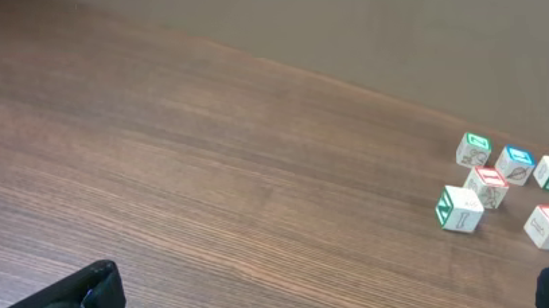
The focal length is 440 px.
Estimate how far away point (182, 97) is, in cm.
47.6
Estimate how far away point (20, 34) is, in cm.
50.2
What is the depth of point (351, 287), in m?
0.313
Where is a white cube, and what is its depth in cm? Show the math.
Location: (459, 206)
Endpoints: (436, 205), (481, 213)
Span in the image = √((481 − 436)² + (213 − 205)²) = 46 px
True span ≈ 4.0 cm
Distance = focal length × true span / span in the image = 440 × 4.0 / 46 = 38.3 cm
